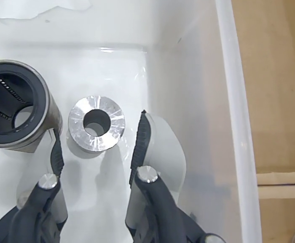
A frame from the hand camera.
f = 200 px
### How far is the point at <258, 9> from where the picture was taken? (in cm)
25.7 cm

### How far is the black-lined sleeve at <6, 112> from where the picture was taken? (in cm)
13.9 cm

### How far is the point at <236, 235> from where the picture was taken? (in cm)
10.2 cm

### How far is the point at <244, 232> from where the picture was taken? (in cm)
9.8 cm

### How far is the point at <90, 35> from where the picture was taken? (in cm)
17.9 cm

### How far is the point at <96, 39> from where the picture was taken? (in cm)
18.7 cm

